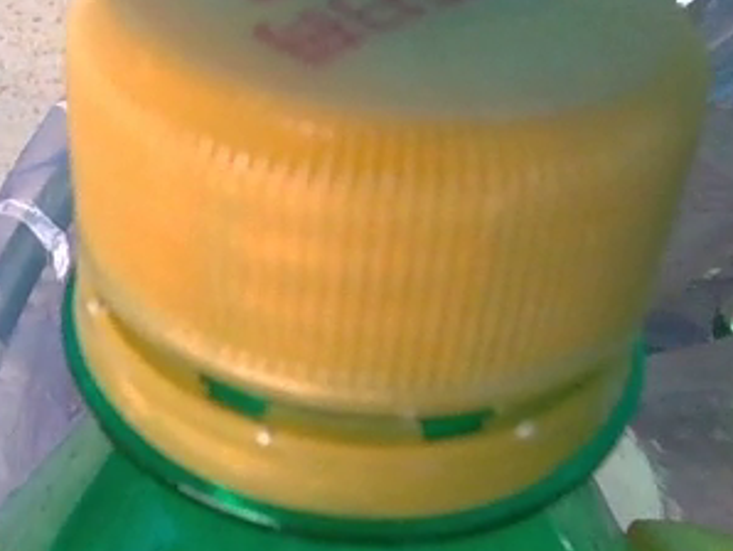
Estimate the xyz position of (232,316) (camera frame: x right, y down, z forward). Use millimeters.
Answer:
(-9, 3, 62)

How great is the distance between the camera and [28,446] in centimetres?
14.4

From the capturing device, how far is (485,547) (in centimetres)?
7.5

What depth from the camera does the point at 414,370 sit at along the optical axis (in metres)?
0.063

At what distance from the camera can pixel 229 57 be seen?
5.9 cm

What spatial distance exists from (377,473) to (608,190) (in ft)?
0.082

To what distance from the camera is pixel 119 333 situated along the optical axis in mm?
69

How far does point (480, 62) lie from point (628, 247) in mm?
16

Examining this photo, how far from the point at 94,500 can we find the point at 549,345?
0.038m

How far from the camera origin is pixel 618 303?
2.67 inches

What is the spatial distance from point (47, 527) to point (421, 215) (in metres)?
0.044

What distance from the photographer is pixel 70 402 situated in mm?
147

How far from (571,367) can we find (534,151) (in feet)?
0.058

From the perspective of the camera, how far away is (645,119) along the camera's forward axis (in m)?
0.062

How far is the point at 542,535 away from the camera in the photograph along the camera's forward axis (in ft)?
0.258

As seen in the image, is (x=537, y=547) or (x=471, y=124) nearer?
(x=471, y=124)

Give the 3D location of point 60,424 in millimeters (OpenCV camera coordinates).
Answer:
(-47, 23, 146)

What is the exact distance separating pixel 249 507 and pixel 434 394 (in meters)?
0.016

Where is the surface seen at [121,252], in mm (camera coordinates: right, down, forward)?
(-16, -2, 64)
